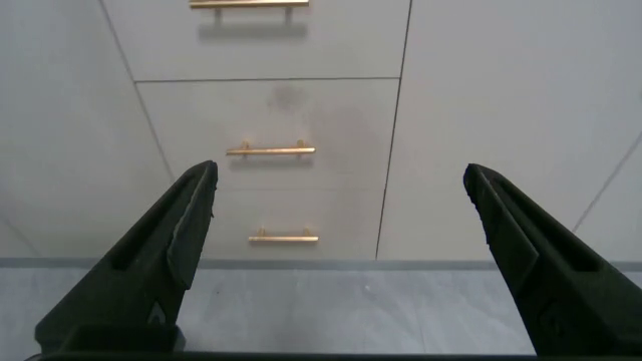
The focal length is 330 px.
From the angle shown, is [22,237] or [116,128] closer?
[116,128]

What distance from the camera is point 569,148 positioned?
0.567 metres

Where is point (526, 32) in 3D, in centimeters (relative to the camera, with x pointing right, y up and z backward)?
(27.6, 19.9, -43.4)

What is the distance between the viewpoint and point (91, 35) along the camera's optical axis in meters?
0.449

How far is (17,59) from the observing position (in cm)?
47.6

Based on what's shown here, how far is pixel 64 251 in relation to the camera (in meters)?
0.816

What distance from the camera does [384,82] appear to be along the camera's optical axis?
48.3 centimetres

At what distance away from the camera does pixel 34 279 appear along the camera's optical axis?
3.140ft

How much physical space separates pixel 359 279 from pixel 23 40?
2.580 feet

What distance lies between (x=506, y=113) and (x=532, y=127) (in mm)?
60

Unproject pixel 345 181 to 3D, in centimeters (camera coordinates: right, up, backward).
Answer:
(4.9, 0.1, -61.0)

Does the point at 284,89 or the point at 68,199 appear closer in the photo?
the point at 284,89

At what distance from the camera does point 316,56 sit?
46.0cm

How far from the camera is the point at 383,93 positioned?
494 millimetres

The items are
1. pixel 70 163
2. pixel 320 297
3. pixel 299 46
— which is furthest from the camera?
pixel 320 297

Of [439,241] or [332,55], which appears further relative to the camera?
[439,241]

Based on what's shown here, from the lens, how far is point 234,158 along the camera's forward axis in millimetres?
586

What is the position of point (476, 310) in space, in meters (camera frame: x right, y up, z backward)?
(0.369, -0.301, -0.767)

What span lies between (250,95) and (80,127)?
30.6 cm

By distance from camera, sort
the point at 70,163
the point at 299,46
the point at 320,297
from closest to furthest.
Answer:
the point at 299,46 → the point at 70,163 → the point at 320,297

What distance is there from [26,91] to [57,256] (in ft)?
1.677

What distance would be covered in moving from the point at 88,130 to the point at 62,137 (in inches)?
2.24

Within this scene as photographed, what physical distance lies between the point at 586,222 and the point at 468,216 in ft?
0.876
